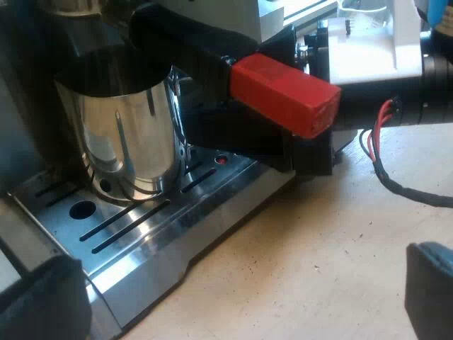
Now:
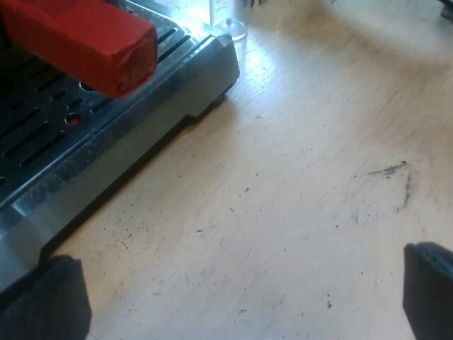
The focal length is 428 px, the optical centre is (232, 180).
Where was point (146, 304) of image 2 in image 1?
[268, 323]
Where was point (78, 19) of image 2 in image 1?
[287, 83]
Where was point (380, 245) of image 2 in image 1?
out of view
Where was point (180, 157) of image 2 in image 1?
[299, 201]
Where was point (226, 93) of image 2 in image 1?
[343, 149]
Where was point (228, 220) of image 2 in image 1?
[343, 261]
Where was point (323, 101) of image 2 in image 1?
[437, 163]
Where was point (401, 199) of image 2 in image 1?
out of view
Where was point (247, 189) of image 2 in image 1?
[361, 235]
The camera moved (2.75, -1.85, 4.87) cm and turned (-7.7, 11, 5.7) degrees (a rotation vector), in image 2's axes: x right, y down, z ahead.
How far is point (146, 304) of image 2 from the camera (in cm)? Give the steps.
In image 1: (268, 323)
Lens distortion: small
Corrected for the turn = (268, 323) rotated by (7.7, -11, -5.7) degrees = (197, 261)
Parallax in x = 197 - 146 = 51 px
Pixels from centre = 197 - 232 = -35 px
Depth = (focal length × move right - pixels from centre × move ahead) / parallax = (428 × 2.75 - (-35) × 4.87) / 51 = (1177 - (-170.45)) / 51 = 1347.45 / 51 = 26.4 cm
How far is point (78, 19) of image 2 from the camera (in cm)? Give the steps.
In image 1: (287, 83)
Lens distortion: small
Corrected for the turn = (287, 83) rotated by (7.7, -11, -5.7) degrees = (192, 20)
Parallax in x = 192 - 78 = 114 px
Pixels from centre = 192 - 232 = -40 px
Depth = (focal length × move right - pixels from centre × move ahead) / parallax = (428 × 2.75 - (-40) × 4.87) / 114 = (1177 - (-194.8)) / 114 = 1371.8 / 114 = 12.0 cm
